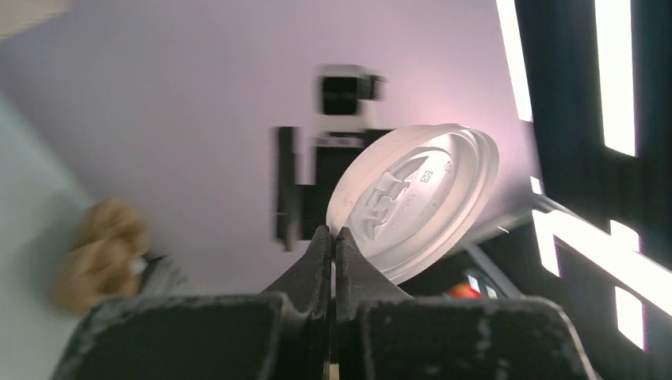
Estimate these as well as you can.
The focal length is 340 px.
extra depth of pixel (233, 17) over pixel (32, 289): 5.9 inches
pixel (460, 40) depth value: 28.2 inches
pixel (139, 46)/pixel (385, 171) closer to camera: Pixel (385, 171)
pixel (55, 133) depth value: 26.4 inches
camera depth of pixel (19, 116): 25.6 inches
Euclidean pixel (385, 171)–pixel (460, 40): 27.1 inches
